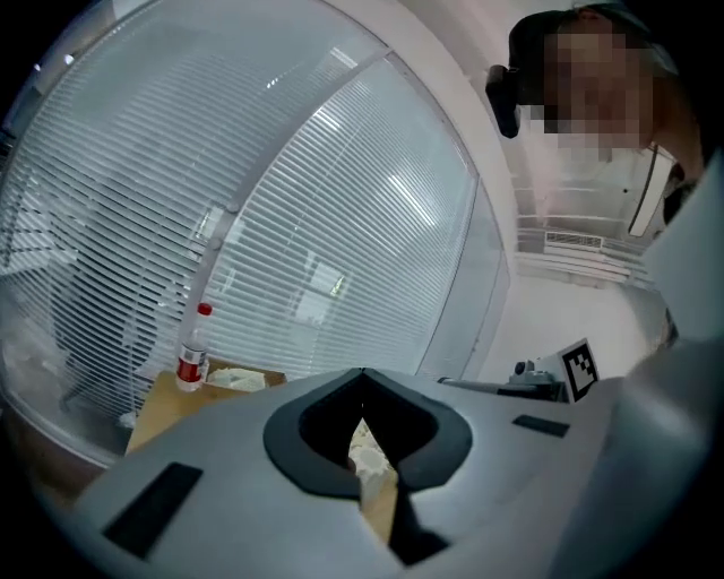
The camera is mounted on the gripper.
Question: Assess if the surface at [388, 244] is at a larger distance from the camera than the surface at [491, 302]. True or false?
Answer: false

Question: What's the camera's distance to the surface at [406, 160]?
Answer: around 64.7 centimeters

Question: Tell me: the surface at [260, 259] or the surface at [484, 308], which is nearer the camera?
Answer: the surface at [260, 259]

Question: How much more distant than the surface at [224, 163] is the surface at [508, 313]?
Answer: around 179.8 centimeters

Question: The surface at [491, 302] from the surface at [484, 308], distance?
Answer: around 24.7 centimeters

Question: Estimate the distance that separates the surface at [508, 313] and the surface at [406, 160].
Answer: around 266.2 centimeters

